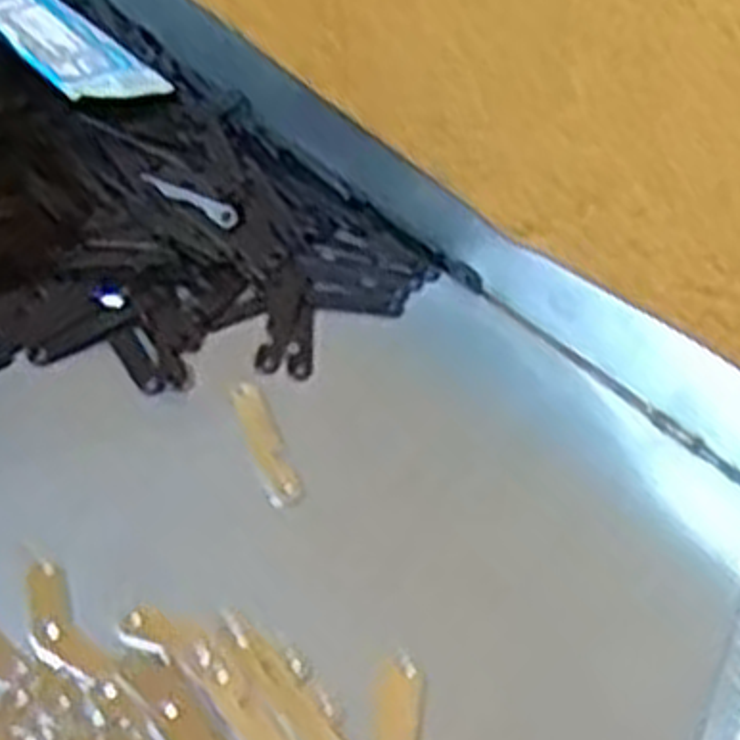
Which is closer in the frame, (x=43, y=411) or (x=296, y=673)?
(x=296, y=673)

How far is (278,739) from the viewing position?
40.0cm

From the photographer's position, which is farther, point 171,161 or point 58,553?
point 171,161

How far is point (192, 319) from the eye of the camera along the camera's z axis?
0.523 m

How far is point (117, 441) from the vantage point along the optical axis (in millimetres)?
481

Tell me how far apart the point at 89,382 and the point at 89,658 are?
0.112m

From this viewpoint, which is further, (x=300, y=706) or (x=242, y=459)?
(x=242, y=459)

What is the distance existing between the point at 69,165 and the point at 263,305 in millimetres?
99

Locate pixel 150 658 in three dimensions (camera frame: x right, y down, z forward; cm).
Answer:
(-5.9, 7.8, 41.7)

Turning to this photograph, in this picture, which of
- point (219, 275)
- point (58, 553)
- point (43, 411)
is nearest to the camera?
point (58, 553)

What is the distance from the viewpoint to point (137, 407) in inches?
19.38

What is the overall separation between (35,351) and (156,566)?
10.1cm

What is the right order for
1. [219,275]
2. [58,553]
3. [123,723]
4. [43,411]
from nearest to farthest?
[123,723] → [58,553] → [43,411] → [219,275]

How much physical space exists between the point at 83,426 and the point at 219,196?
0.120m

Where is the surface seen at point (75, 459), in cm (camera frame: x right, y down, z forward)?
(-9.0, 2.7, 47.4)

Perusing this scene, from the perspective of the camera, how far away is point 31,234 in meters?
0.525

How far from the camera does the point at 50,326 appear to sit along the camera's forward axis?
0.517 meters

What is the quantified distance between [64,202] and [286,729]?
0.745ft

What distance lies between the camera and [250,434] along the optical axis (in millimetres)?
487

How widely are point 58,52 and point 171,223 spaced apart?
9.6 centimetres

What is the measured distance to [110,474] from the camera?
471 millimetres

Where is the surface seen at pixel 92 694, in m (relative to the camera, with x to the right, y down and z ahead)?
(-0.072, 0.085, 0.405)

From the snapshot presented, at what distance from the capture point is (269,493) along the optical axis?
470 mm
